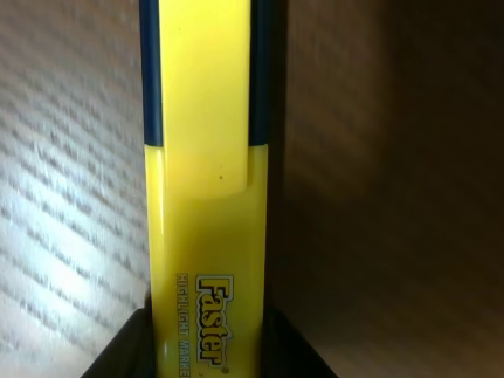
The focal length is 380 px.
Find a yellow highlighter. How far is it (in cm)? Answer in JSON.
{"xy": [204, 39], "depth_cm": 6.7}
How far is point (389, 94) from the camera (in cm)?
8.0
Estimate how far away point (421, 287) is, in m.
0.093
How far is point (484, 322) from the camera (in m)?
0.095
